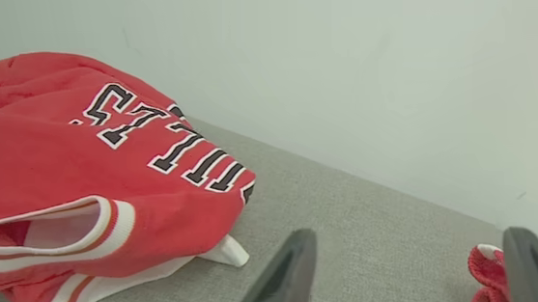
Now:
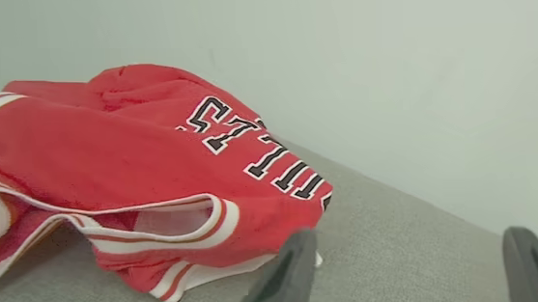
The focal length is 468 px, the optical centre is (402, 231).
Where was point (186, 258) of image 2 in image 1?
[79, 270]
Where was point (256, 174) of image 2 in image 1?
[163, 167]
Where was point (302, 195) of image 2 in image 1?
[219, 187]
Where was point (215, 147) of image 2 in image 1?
[114, 140]
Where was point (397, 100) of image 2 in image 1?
[336, 77]
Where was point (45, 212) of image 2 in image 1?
out of view
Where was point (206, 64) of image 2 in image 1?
[125, 49]
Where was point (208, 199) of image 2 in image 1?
[95, 202]
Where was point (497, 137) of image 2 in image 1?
[443, 109]
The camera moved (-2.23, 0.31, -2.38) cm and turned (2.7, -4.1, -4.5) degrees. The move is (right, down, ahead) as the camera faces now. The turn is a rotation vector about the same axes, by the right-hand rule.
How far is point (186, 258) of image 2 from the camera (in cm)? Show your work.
In image 1: (79, 270)
Lens distortion: too large to triangulate
Depth by eye ≈ 25.9 cm
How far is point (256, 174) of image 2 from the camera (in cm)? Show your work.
In image 1: (163, 167)
Lens distortion: small
With the camera's turn undone = (163, 167) rotated by (-2.7, 4.1, 4.5) degrees = (210, 175)
Shift in x = 210 - 256 = -46 px
Pixels from centre = 210 - 402 = -192 px
Depth = (focal length × move right - pixels from centre × move ahead) / shift = (468 × (-2.23) - (-192) × (-2.38)) / (-46) = (-1043.64 - 456.96) / (-46) = -1500.6 / (-46) = 32.6 cm
